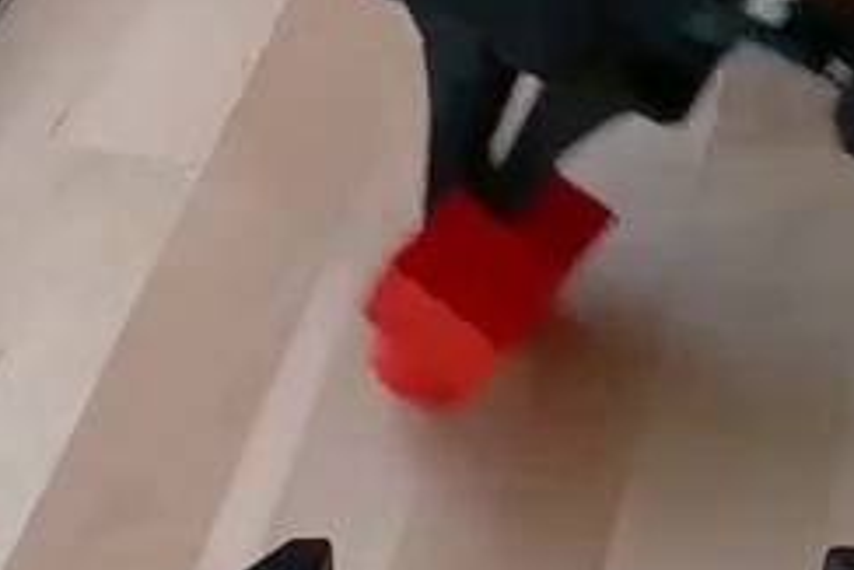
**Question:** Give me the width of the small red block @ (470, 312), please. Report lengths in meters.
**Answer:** about 0.034 meters

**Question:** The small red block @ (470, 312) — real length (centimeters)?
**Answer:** about 6.6 centimeters

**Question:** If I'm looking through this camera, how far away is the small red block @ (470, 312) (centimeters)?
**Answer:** about 24.3 centimeters

